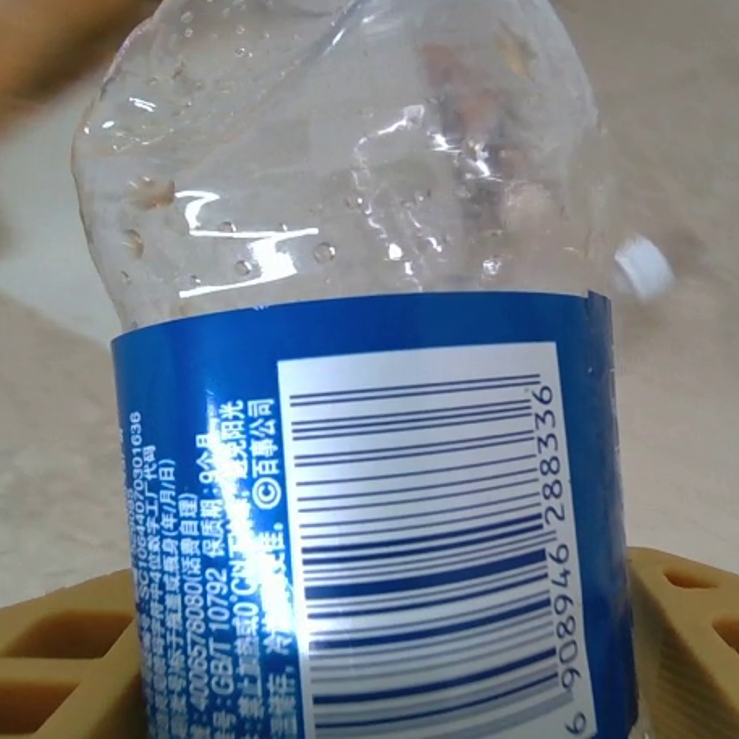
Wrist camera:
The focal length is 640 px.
<question>Give the 3D distance separating the white cap at column 644, row 277 and the blue label at column 374, row 484.
A: 301 millimeters
B: 507 millimeters
C: 179 millimeters</question>
<answer>A: 301 millimeters</answer>
<question>How far away does the white cap at column 644, row 277 sit from the point where this was shot?
A: 323 millimeters
B: 173 millimeters
C: 93 millimeters
D: 602 millimeters</question>
<answer>A: 323 millimeters</answer>
<question>Give me the width of the white cap at column 644, row 277, please.
A: 66 millimeters
B: 31 millimeters</question>
<answer>B: 31 millimeters</answer>
